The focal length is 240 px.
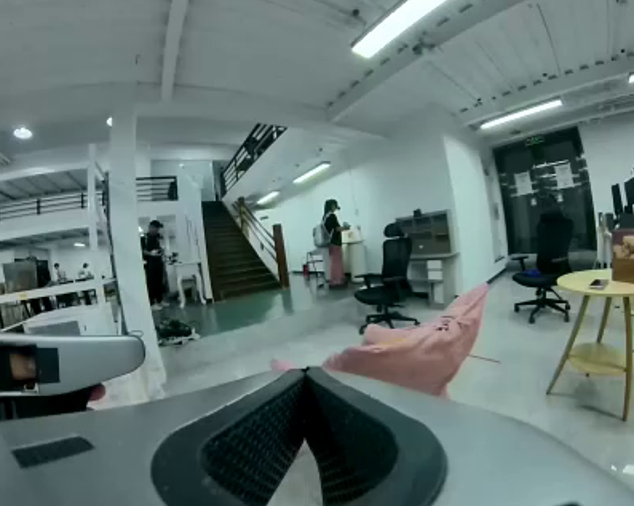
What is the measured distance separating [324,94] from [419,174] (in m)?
1.76

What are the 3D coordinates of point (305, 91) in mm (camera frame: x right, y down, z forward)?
(-116, -1908, 2551)

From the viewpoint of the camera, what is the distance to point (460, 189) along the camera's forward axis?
10.376 ft

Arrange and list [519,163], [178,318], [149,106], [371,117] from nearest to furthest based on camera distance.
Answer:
1. [149,106]
2. [178,318]
3. [371,117]
4. [519,163]

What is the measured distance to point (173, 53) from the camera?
4.509ft

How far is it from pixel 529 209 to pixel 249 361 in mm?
5657

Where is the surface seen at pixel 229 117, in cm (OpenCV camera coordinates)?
(-96.1, -151.1, 237.9)

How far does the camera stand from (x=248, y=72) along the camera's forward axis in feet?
6.69

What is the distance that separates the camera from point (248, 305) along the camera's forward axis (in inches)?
132.46

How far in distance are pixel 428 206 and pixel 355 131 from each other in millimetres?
1517

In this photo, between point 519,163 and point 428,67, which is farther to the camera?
point 519,163

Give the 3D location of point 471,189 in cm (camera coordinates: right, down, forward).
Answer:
(243.2, -99.7, 339.9)

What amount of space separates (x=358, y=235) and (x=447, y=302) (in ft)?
6.57

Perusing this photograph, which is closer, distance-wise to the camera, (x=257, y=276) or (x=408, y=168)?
(x=408, y=168)

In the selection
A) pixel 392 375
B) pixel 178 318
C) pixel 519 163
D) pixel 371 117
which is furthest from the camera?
pixel 519 163

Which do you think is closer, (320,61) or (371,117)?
(320,61)

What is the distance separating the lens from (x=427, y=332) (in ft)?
1.73

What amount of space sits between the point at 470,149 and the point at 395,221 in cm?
183.3

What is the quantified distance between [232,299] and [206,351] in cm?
176.8

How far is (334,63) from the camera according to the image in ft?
6.87

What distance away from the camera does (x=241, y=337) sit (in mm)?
2365

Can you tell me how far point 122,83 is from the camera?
5.303ft

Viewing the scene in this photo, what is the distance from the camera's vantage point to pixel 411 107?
3.11m
